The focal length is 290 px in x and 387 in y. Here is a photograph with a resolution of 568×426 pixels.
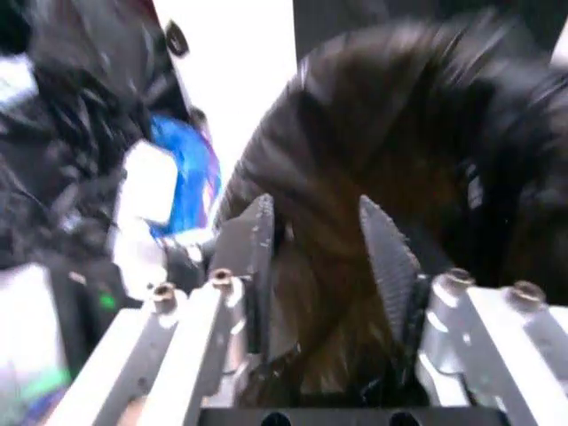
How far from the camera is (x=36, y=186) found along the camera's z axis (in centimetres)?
46.8

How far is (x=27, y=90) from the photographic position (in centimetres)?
44.5

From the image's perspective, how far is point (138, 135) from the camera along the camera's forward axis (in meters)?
0.560

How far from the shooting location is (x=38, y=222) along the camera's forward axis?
1.546ft

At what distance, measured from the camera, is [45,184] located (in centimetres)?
47.4

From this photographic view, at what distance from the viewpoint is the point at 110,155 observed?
0.519 meters

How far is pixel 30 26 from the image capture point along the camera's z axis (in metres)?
0.446

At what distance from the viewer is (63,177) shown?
0.486m

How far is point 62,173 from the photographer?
0.485 metres
